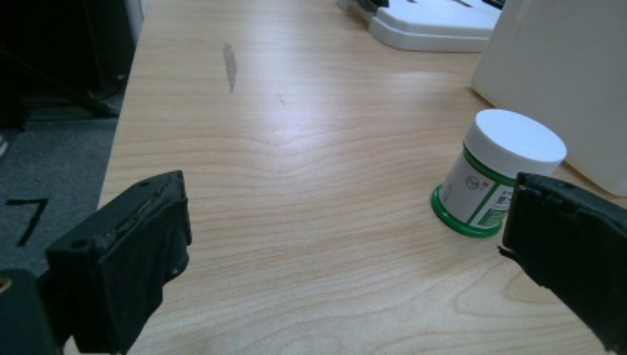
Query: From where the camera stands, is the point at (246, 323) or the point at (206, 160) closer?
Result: The point at (246, 323) is nearer the lens.
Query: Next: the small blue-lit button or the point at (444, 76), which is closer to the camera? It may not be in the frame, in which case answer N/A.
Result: N/A
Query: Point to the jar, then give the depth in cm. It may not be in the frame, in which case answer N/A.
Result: (499, 173), 14.3 cm
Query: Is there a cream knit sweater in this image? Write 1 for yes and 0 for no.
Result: 0
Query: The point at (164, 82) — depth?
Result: I'd say 23.4 cm.
